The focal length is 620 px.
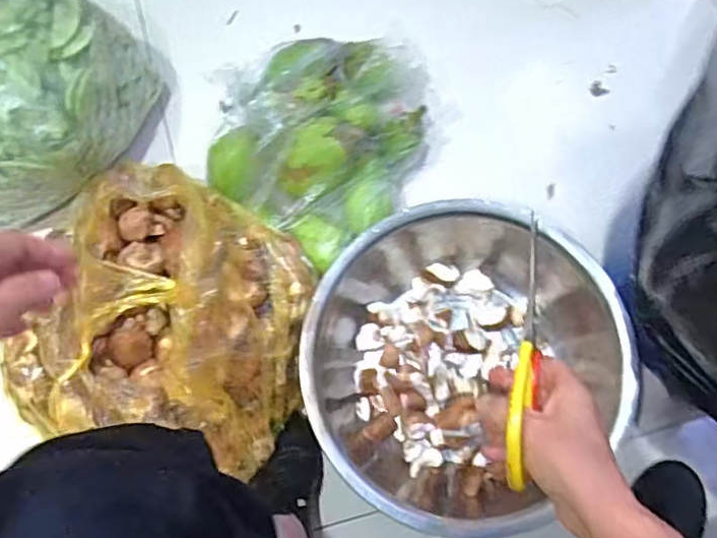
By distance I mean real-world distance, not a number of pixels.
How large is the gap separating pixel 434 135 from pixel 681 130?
34.1 centimetres

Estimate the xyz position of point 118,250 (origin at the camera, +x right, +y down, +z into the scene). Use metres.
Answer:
(-0.295, -0.022, 0.760)

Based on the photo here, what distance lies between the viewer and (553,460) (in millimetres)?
389

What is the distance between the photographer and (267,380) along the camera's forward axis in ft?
2.282

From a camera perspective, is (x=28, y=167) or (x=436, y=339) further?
(x=436, y=339)

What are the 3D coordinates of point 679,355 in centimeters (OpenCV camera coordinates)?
(27.8, 7.5, 53.4)

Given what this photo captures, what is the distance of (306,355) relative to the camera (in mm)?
680

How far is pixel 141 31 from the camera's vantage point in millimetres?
918

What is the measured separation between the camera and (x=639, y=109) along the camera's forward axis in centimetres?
86.1

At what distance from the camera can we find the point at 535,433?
401 mm

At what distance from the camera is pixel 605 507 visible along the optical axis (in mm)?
363

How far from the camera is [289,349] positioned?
704 mm

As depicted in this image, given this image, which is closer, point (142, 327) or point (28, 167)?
point (28, 167)

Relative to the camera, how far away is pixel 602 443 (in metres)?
0.391

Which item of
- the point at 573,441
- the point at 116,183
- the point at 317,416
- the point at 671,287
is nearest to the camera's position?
the point at 573,441

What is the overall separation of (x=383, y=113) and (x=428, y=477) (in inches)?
17.61

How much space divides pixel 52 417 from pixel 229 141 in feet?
1.240

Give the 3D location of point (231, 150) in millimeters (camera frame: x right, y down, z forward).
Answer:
(-155, -144, 754)

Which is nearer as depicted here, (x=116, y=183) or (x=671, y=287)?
(x=671, y=287)

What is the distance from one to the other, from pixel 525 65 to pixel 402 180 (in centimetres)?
29.5

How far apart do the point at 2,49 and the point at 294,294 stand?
408mm

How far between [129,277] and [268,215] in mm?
195

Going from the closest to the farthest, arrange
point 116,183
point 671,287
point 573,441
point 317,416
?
1. point 573,441
2. point 671,287
3. point 317,416
4. point 116,183
